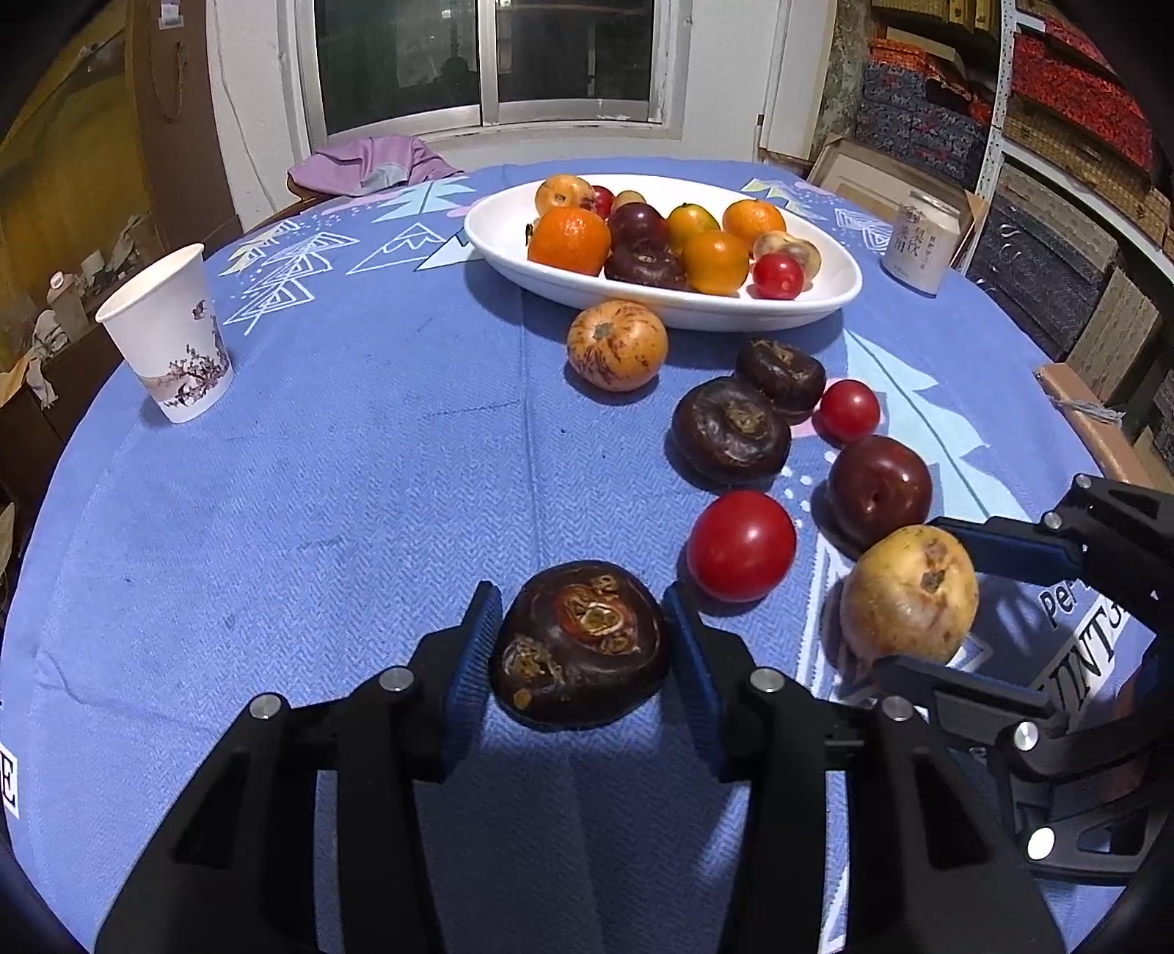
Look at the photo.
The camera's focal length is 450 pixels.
how far away is the drink can near (x=921, y=243) from the speckled orange fruit near (x=617, y=343)
A rough figure will do. Looks like 0.35 metres.
Find which of the speckled orange fruit near (x=617, y=343) and the dark plum lies farther from the camera. the speckled orange fruit
Jaw opening for the speckled orange fruit near (x=617, y=343)? A rough figure will do. Probably around 0.04 metres.
The dark brown wrinkled fruit near (x=580, y=646) is how far from the camera? A rough figure will do. Roughly 0.10 metres from the viewpoint.
